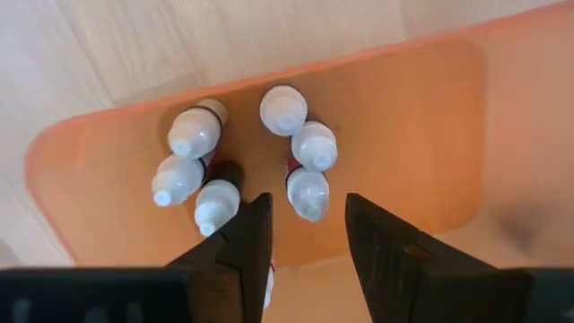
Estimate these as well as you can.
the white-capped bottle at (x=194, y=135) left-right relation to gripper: Left.
